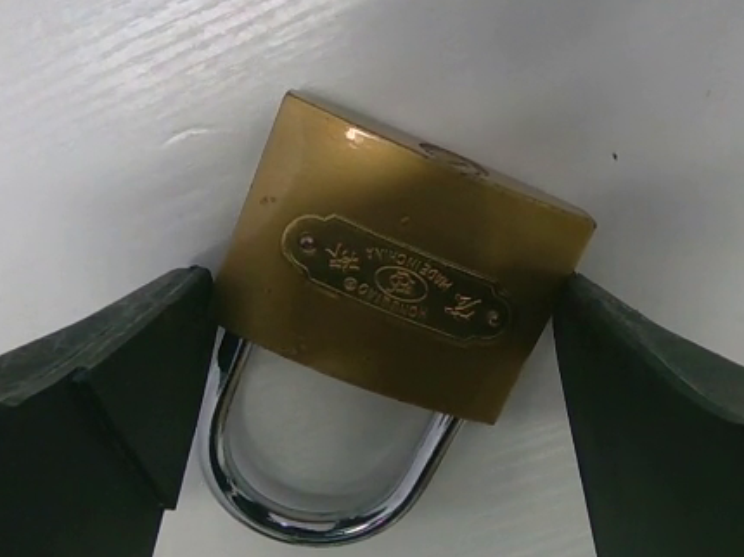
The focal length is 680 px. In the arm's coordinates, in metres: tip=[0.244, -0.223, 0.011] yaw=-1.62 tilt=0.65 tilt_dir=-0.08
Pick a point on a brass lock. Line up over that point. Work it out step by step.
Brass lock: pixel (391, 265)
Where the gripper would land: (384, 280)
Gap right in the picture: about 0.002 m
Gap up in the picture: about 0.008 m
Picture right, in the arm's axes = (cos(yaw), sin(yaw)) = (cos(-1.62), sin(-1.62)) = (-0.049, -0.999)
Picture up, in the arm's axes = (-sin(yaw), cos(yaw)) = (0.999, -0.049)
Move = gap right * picture right + gap up * picture up = 0.002 * (-0.049, -0.999) + 0.008 * (0.999, -0.049) = (0.008, -0.002) m
Goal = tip + move = (0.244, -0.223) + (0.008, -0.002) = (0.252, -0.225) m
Length of the move = sqrt(0.008^2 + (-0.002)^2) = 0.008 m
Already lined up (within 0.02 m)? 0.008 < 0.02, so yes
